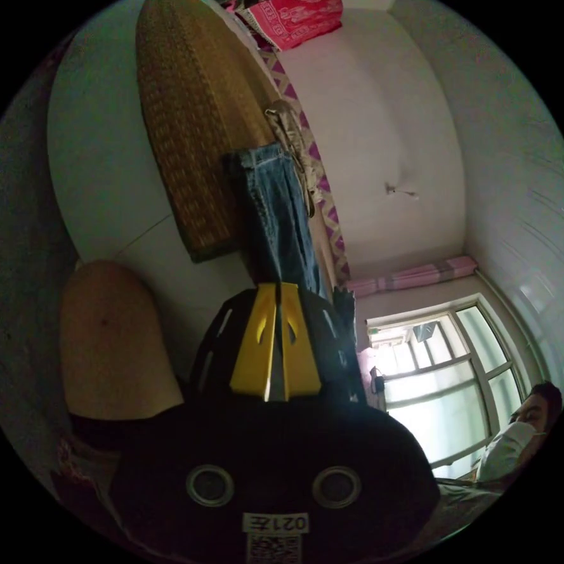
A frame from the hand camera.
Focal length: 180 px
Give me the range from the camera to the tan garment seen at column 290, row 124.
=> 0.39 m
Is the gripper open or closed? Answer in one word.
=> Closed
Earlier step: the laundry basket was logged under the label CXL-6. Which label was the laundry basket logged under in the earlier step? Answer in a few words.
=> CXL-6
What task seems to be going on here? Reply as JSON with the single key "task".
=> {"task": "handling clothes laid on a bed"}
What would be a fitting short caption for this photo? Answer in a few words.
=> Gripper reaching toward clothes in a bedroom
